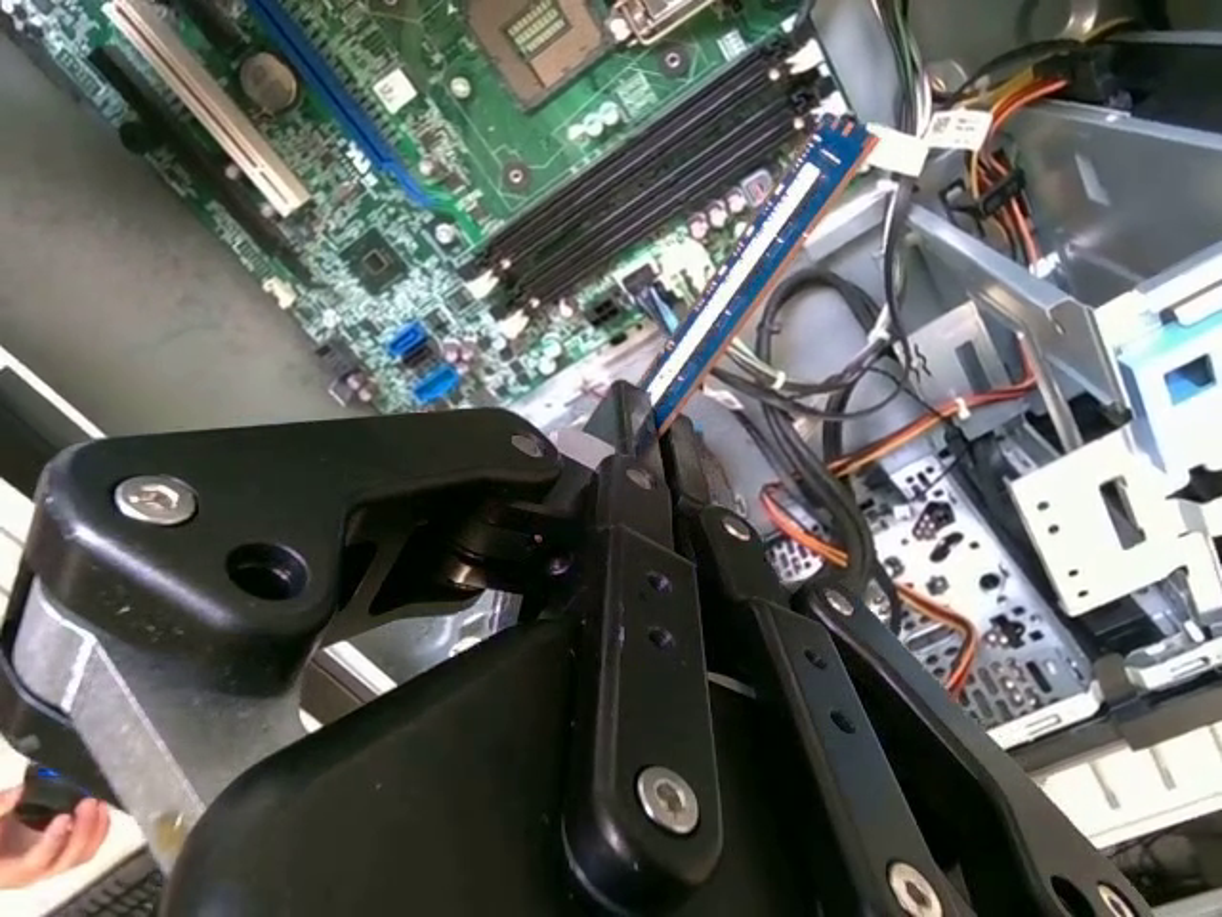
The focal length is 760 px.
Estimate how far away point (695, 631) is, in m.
0.086
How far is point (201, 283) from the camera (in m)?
0.299
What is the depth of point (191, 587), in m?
0.062
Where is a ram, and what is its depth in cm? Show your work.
Location: (757, 266)
Endpoints: (651, 397), (856, 121)
Apparent span = sqrt((856 - 651)**2 + (397 - 121)**2) = 344 px
True span ~ 6.8 cm
Distance = focal length * true span / apparent span = 760 * 6.8 / 344 = 15.0 cm
